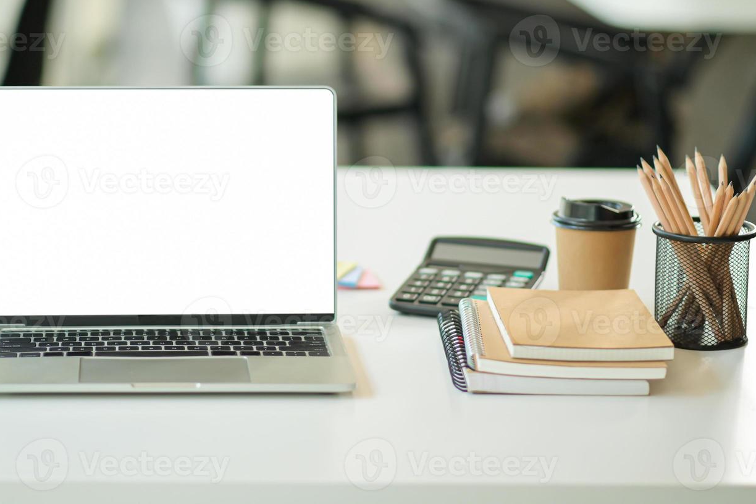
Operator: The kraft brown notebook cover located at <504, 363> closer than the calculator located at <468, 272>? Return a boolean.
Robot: true
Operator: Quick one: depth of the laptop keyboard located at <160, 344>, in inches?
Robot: Roughly 51.9 inches from the viewpoint.
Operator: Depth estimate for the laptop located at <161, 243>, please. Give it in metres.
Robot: 1.353 metres from the camera.
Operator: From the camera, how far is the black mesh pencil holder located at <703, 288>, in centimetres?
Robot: The camera is 134.2 centimetres from the black mesh pencil holder located at <703, 288>.
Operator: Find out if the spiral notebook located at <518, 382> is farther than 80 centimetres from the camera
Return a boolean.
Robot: true
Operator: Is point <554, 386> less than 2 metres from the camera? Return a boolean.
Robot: true
